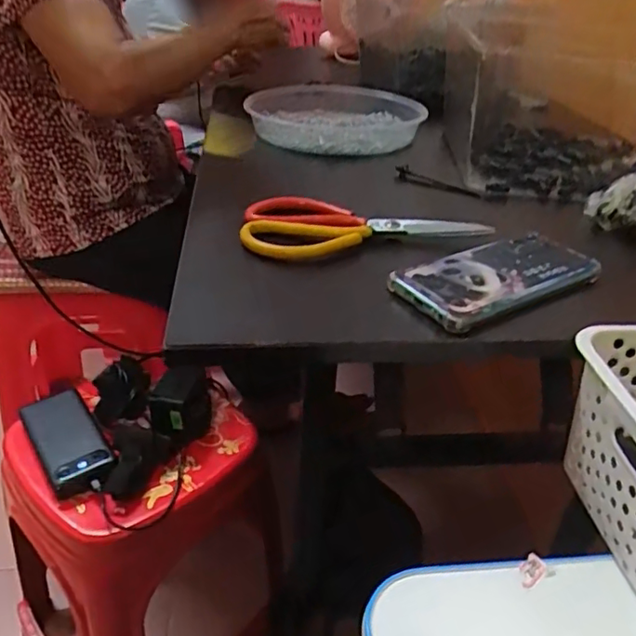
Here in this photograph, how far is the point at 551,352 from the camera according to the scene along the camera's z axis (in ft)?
1.36

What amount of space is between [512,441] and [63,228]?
698mm

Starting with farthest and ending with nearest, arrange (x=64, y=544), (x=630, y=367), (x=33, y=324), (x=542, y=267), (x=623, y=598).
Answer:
(x=33, y=324), (x=64, y=544), (x=542, y=267), (x=630, y=367), (x=623, y=598)

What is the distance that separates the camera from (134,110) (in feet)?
3.05

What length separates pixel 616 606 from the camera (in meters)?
0.35

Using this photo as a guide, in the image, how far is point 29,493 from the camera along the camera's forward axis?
2.188 feet

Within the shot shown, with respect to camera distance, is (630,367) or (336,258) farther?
(336,258)

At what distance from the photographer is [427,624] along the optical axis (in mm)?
331

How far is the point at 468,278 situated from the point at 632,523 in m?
0.20

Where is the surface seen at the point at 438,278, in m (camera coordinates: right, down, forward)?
(0.091, -0.030, 0.443)

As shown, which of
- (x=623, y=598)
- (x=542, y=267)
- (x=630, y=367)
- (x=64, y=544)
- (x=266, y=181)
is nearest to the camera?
(x=623, y=598)

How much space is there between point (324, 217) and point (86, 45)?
1.798 feet

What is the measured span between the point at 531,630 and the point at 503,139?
25.45 inches

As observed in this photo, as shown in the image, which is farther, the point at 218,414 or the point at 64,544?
the point at 218,414

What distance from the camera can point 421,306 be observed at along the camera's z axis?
16.66 inches

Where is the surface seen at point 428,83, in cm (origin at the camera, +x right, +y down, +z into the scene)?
(17.8, -38.0, 94.7)

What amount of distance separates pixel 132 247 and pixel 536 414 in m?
0.65

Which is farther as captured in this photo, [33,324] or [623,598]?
[33,324]

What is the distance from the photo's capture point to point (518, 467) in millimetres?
660

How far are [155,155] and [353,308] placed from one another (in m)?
0.59

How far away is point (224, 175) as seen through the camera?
75.1 cm

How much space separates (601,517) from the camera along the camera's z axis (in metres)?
0.38

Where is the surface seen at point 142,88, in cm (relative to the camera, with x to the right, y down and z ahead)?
(-26.0, -34.0, 86.8)
